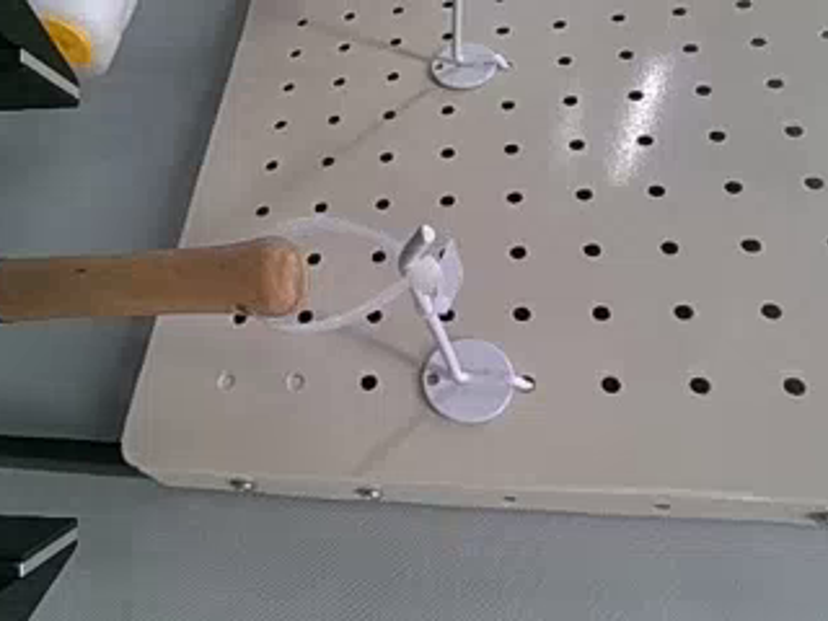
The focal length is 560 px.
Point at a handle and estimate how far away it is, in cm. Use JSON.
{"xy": [244, 278], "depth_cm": 13.5}
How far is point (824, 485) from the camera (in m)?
0.171
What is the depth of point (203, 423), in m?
0.218
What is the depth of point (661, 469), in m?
0.181
